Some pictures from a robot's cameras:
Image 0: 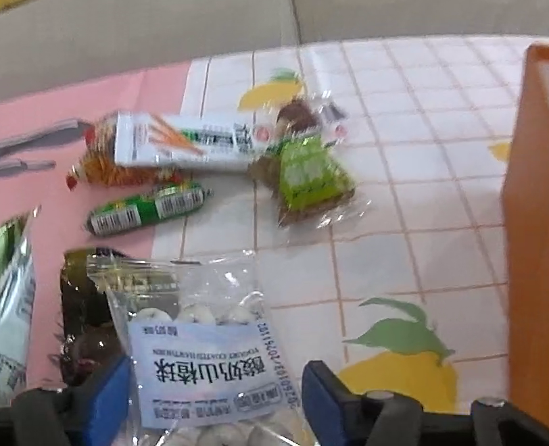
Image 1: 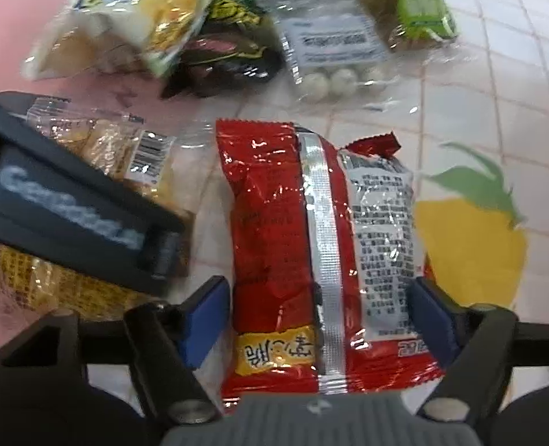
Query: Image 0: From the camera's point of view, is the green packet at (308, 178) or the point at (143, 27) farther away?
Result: the point at (143, 27)
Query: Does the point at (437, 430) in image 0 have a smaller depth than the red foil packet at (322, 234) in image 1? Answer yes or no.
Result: yes
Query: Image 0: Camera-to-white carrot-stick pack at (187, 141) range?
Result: 14.5 inches
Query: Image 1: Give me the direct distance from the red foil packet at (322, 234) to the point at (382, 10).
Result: 7.0 inches
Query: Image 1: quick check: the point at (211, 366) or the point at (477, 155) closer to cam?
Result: the point at (211, 366)
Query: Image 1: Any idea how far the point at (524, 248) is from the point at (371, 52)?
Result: 5.4 inches
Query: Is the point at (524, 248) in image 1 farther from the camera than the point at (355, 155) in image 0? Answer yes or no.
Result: no
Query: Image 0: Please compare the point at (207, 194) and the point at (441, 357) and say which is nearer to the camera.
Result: the point at (441, 357)
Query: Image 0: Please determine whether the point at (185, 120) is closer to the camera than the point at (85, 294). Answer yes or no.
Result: no
